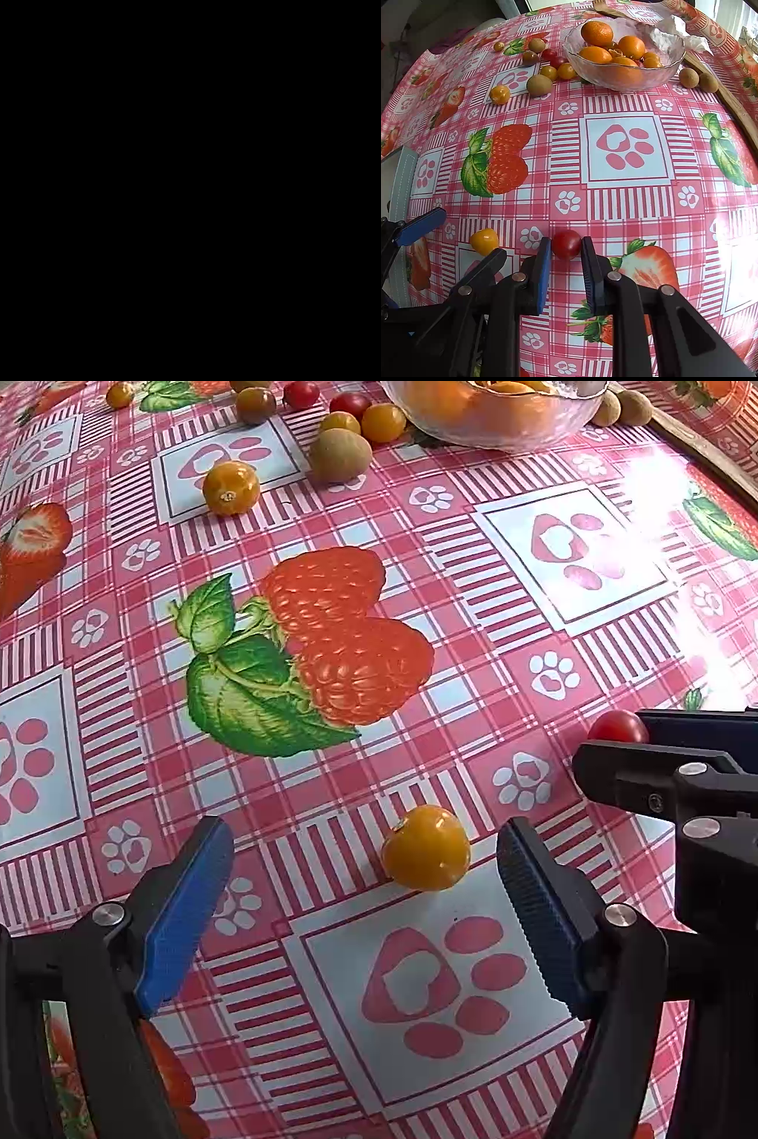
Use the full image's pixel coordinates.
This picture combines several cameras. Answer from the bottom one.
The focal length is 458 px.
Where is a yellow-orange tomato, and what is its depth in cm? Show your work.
Pixel: (424, 847)
Edge pixels: (400, 885), (457, 818)
Span in the image = √((457 - 400)² + (885 - 818)²) = 88 px
Actual span ≈ 2.3 cm
Depth = focal length × actual span / span in the image = 458 × 2.3 / 88 = 12.0 cm
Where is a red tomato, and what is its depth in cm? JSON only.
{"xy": [617, 727], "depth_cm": 12.4}
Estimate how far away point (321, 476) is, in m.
0.182
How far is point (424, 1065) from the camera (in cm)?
10.2
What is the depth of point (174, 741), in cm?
14.4
